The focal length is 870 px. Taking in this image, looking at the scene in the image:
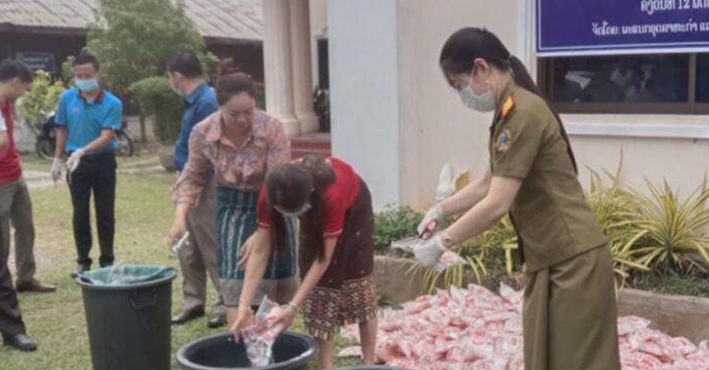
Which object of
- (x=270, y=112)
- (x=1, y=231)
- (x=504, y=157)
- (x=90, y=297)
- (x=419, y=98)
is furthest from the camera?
(x=270, y=112)

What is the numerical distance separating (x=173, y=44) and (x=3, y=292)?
12.4 m

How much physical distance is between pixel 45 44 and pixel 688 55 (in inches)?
729

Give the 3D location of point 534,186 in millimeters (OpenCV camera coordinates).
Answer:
(629, 5, 2991)

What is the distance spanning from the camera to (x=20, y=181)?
6.94 m

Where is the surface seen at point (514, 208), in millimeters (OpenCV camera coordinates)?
(576, 86, 3090)

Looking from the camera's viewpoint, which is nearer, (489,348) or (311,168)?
(311,168)

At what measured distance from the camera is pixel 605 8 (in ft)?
19.5

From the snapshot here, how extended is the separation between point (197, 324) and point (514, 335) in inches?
88.6

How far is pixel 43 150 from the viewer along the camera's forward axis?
55.6 feet

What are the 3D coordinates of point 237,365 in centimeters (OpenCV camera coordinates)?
(-57, 88, 426)

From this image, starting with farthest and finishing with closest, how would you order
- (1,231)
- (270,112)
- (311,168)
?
(270,112)
(1,231)
(311,168)

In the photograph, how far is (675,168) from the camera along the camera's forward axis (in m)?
5.69

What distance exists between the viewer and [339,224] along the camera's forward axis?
3.97 meters

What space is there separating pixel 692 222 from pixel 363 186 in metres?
2.39

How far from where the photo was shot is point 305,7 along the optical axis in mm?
11961

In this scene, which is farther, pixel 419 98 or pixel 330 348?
pixel 419 98

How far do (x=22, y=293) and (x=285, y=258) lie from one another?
10.9ft

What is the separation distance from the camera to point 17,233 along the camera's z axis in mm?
7000

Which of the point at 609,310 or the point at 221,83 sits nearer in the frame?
the point at 609,310

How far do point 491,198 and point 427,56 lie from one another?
161 inches

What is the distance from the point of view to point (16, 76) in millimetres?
6852

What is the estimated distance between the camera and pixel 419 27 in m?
6.81
